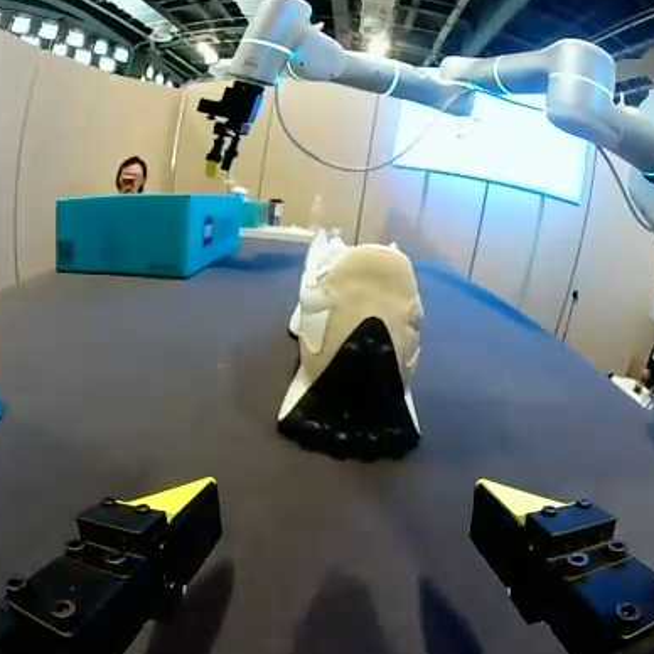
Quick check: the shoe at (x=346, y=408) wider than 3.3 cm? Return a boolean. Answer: True
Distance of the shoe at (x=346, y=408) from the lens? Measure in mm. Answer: Its depth is about 206 mm.
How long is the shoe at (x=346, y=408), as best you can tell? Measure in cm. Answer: 12.6 cm or so.
